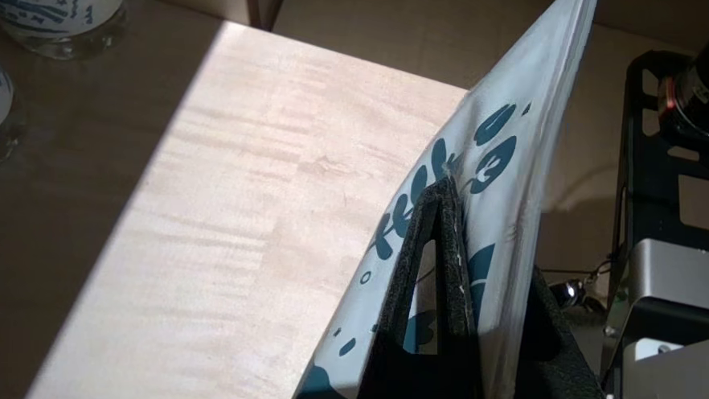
Q: From the camera's point of view, is the spot at [235, 331] more than 20 cm away? (yes/no)
A: Yes
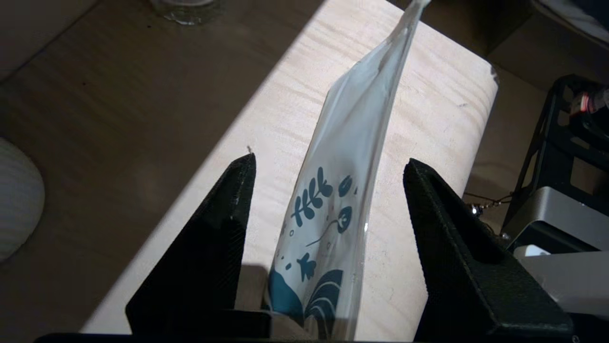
Q: From the camera's point of view, is the spot at [132, 110] more than 50 cm away? (yes/no)
A: No
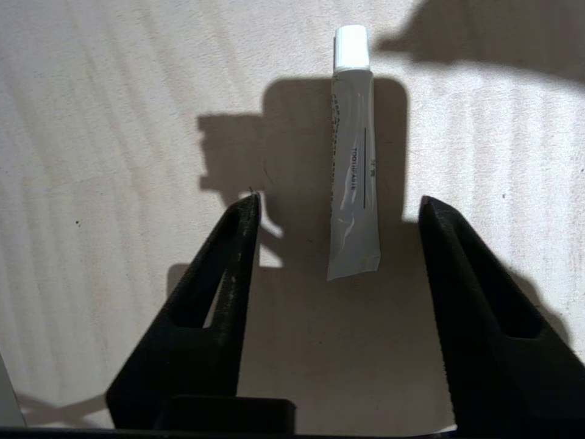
Q: From the camera's point of view, is the small grey toothpaste tube at [354, 165] more than 5.3 cm away? (yes/no)
A: Yes
